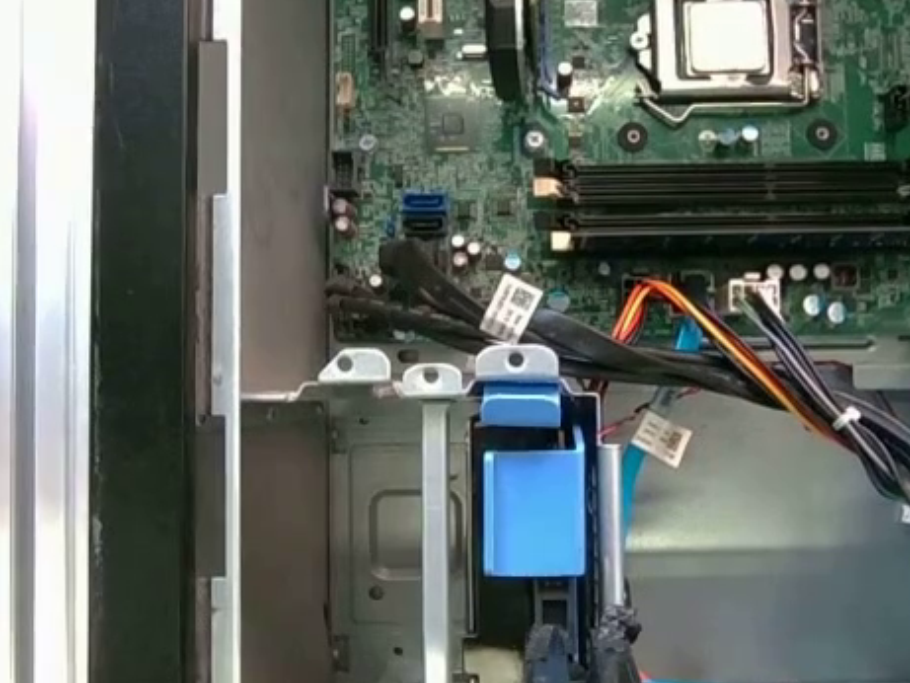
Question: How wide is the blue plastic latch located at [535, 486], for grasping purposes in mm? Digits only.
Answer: 20

